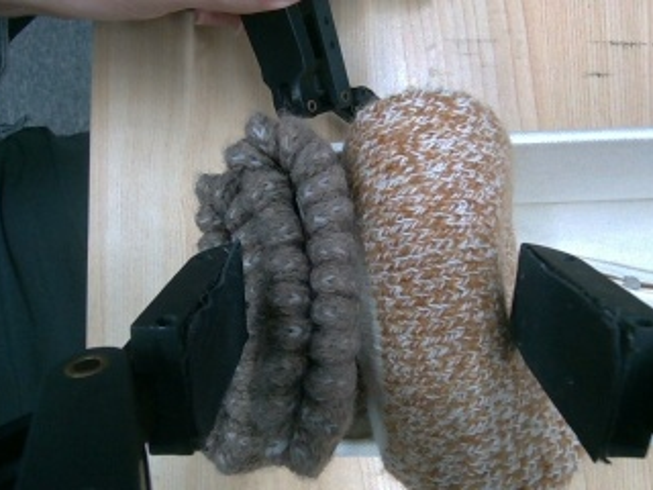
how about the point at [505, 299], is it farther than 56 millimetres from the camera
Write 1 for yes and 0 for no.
1
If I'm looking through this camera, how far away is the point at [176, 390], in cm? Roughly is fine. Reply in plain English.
Relative to the camera, the point at [176, 390] sits at a depth of 7 centimetres.
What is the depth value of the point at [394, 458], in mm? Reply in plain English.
The depth of the point at [394, 458] is 130 millimetres.
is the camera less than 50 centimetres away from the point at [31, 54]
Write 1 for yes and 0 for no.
0
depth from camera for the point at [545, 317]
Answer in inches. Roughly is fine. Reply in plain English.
The point at [545, 317] sits 3 inches from the camera.
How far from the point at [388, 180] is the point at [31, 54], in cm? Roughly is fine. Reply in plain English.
The distance separating the point at [31, 54] and the point at [388, 180] is roughly 100 centimetres.
